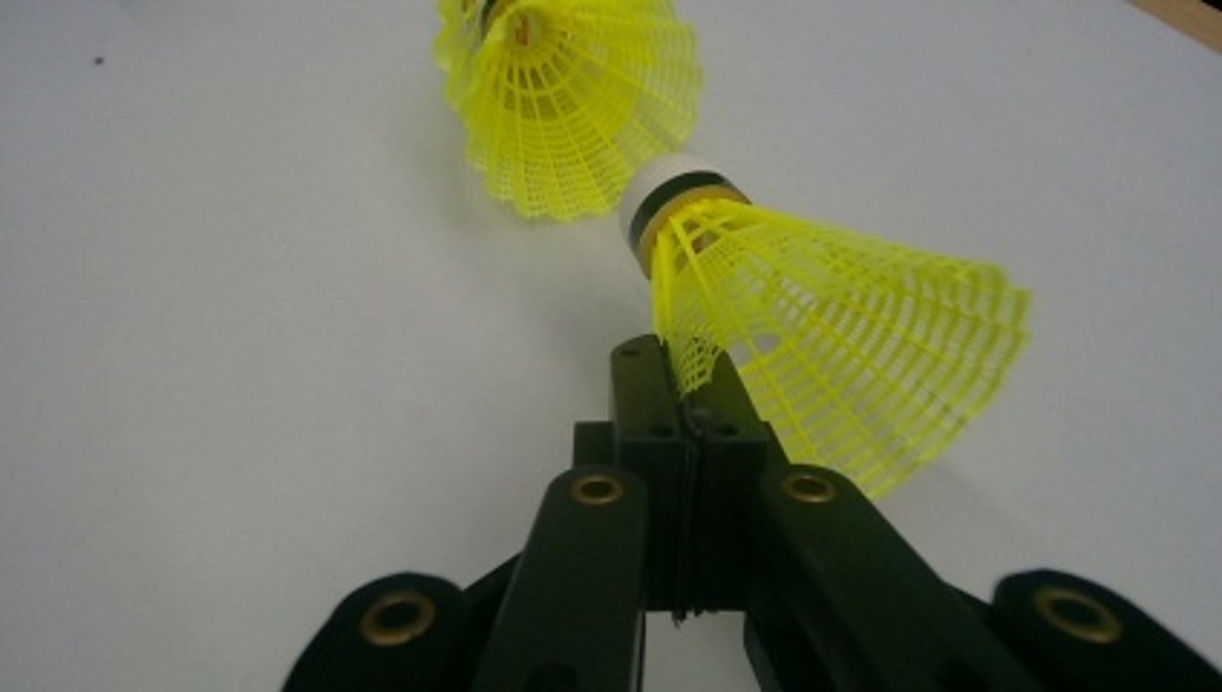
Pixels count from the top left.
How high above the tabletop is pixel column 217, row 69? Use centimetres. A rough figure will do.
Pixel column 217, row 69 is 0 cm above the tabletop.
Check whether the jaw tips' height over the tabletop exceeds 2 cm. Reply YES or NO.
YES
